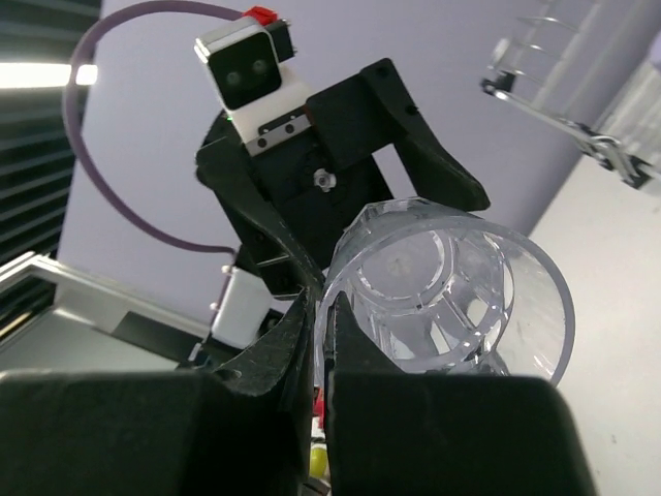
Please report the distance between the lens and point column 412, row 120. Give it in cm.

About 23.7 centimeters

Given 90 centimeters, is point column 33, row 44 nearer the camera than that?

No

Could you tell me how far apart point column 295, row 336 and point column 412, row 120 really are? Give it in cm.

About 17.8 centimeters

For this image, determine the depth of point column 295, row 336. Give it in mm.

About 95 millimeters

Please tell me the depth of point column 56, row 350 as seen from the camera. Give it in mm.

About 3136 millimeters

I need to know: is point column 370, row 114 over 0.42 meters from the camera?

No

